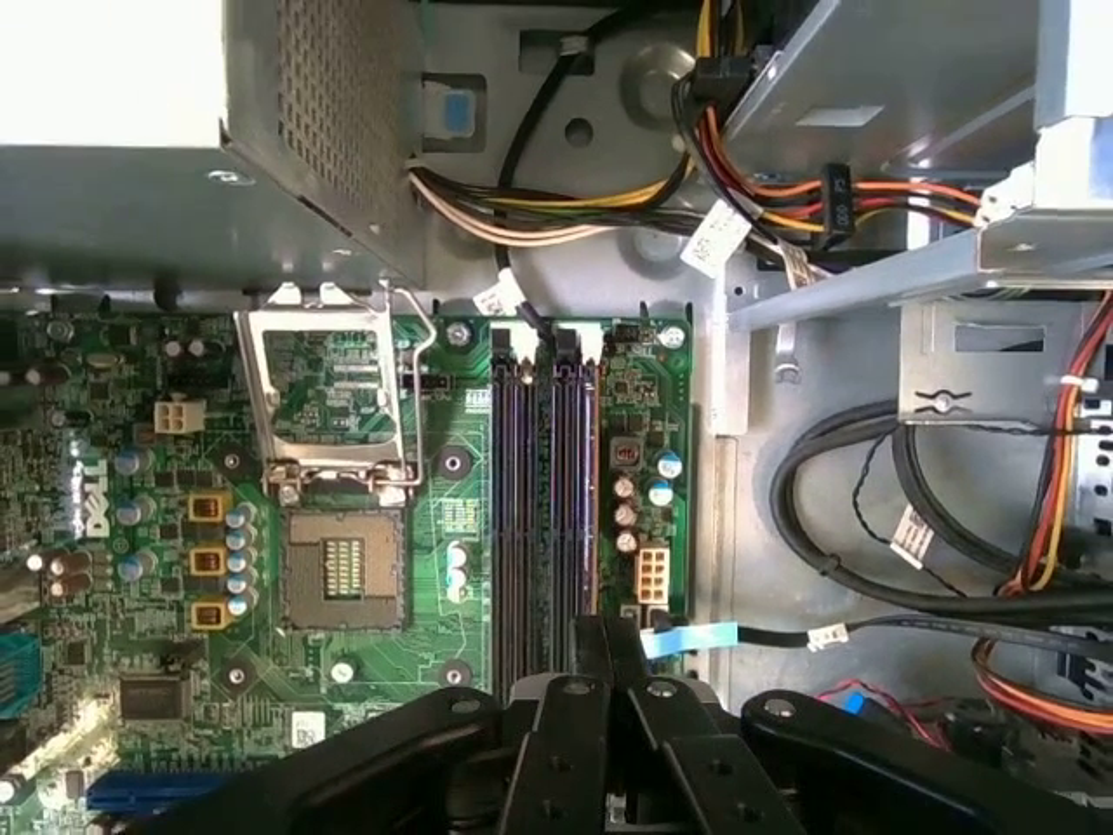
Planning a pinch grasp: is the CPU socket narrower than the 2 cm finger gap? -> No
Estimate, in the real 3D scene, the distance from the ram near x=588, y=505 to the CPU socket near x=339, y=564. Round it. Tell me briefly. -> Roughly 9 cm.
